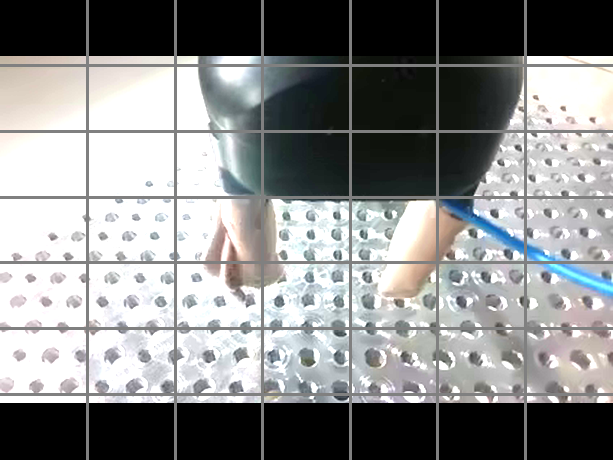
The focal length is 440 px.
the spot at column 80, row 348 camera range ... 19.7 centimetres
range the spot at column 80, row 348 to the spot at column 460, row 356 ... 16.6 centimetres
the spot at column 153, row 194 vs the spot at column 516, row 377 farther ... The spot at column 153, row 194
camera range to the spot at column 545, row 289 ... 20.6 centimetres
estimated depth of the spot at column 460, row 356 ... 18.6 centimetres
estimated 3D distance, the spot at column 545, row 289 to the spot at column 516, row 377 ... 5.0 centimetres
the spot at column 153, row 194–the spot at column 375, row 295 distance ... 14.5 centimetres
